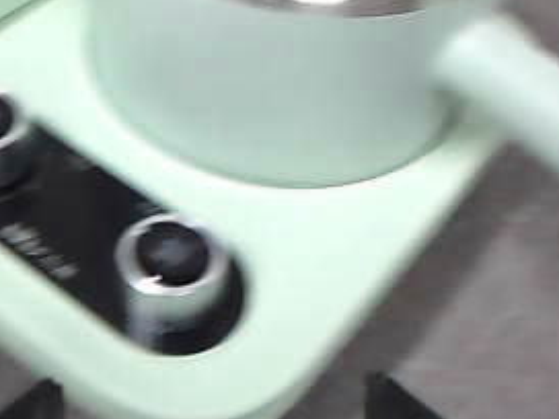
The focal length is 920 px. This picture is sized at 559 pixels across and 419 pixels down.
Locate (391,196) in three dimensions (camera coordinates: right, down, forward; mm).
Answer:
(40, -5, 338)

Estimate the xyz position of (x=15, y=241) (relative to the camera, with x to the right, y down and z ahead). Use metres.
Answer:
(-0.087, 0.011, 0.299)

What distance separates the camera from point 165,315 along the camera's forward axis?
0.926ft

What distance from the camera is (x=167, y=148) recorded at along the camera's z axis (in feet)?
1.10

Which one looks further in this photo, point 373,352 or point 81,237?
point 373,352

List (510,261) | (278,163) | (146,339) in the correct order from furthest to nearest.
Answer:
1. (510,261)
2. (278,163)
3. (146,339)

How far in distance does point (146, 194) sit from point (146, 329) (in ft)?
0.18

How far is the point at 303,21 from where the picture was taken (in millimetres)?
276

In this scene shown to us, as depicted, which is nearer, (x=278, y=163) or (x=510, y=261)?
(x=278, y=163)

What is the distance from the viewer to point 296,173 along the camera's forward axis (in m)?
0.33

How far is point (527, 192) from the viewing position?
425mm

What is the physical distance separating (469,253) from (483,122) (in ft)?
0.20

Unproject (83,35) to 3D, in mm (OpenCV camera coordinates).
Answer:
(-80, -71, 369)

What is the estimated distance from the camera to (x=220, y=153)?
1.066 ft

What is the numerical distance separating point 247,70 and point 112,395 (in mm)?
109

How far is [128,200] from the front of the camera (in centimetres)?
31.6

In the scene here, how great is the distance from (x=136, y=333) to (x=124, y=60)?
0.326 ft

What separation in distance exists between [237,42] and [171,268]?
0.239 feet

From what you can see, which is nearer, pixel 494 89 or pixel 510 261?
pixel 494 89

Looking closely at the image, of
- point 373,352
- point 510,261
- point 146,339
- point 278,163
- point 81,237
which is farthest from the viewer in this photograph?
point 510,261

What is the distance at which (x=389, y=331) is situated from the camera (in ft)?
1.21

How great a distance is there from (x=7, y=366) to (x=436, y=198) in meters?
0.17

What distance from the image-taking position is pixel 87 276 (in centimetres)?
29.4
